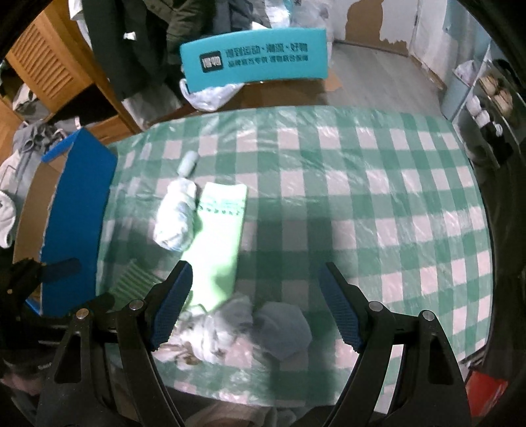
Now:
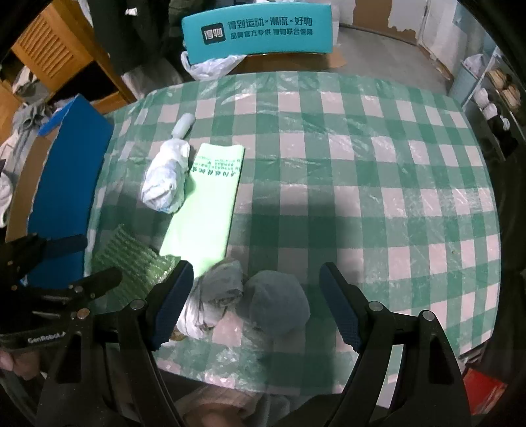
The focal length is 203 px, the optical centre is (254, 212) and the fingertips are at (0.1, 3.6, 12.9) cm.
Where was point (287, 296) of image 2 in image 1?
[291, 323]
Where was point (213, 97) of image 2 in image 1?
[215, 134]
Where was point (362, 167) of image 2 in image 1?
[357, 200]
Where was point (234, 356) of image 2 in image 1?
[245, 376]
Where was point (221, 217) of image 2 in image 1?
[228, 254]
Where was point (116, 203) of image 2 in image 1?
[127, 239]
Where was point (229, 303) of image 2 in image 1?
[242, 334]
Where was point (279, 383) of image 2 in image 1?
[286, 397]
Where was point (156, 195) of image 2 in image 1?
[169, 237]
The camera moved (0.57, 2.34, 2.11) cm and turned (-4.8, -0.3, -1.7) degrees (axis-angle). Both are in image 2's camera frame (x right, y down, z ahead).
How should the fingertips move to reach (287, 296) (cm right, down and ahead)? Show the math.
Same point in image 1: (291, 323)
Lens distortion: too large to triangulate
Estimated depth ~ 15.3 cm
Right of the camera ~ 2.7 cm
Down from the camera ~ 6.8 cm
Offset = (right, down, depth) - fingertips = (2.7, 6.8, 15.3) - (0.1, 3.6, 12.9) = (2.6, 3.2, 2.4) cm
Would the fingertips close on that exact spot? no
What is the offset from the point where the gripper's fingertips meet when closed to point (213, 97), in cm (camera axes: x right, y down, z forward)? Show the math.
Same point in image 1: (215, 134)
Lens distortion: too large to triangulate
Estimated depth ~ 26.0 cm
Right of the camera ~ -6.0 cm
Down from the camera ~ -16.9 cm
Offset = (right, down, depth) - fingertips = (-6.0, -16.9, 26.0) - (0.1, 3.6, 12.9) = (-6.1, -20.5, 13.1) cm
Would the fingertips close on that exact spot? no
